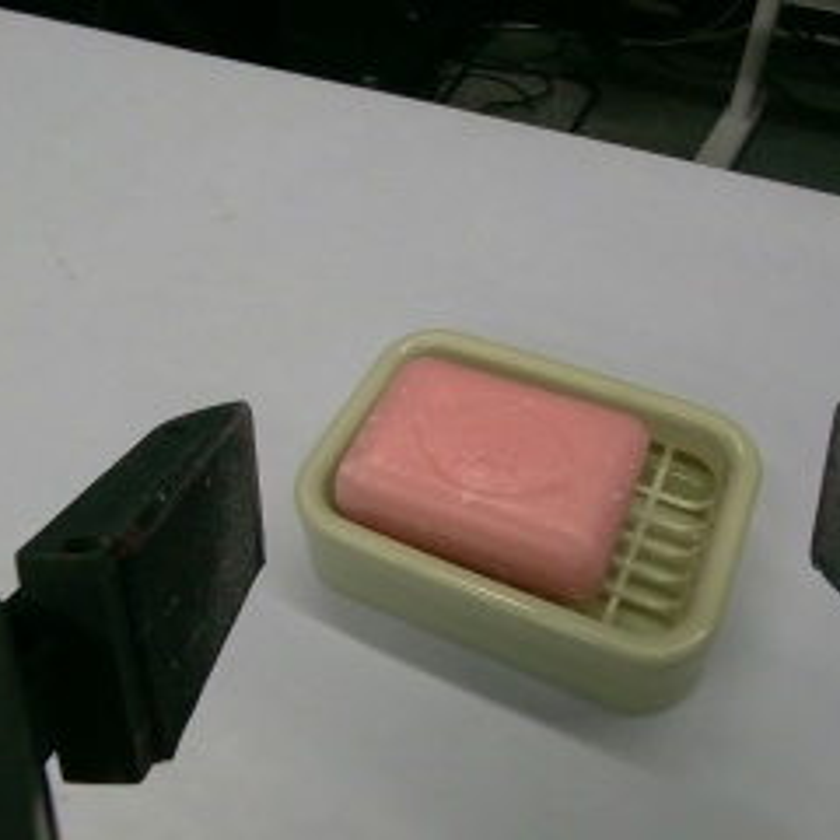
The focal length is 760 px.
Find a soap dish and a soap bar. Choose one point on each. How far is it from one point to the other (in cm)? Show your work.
Soap dish: pixel (617, 645), depth ≈ 18.5 cm
Soap bar: pixel (488, 470), depth ≈ 20.2 cm
Difference in the image plane ≈ 5.2 cm
Depth difference = 20.2 - 18.5 = 1.7 cm
Straight-line distance = √(difference in the image plane² + depth difference²) = √(5.2² + 1.7²) = 5.5 cm
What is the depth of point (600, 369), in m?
0.284
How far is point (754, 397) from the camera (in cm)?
27.4
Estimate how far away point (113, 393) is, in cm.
28.4
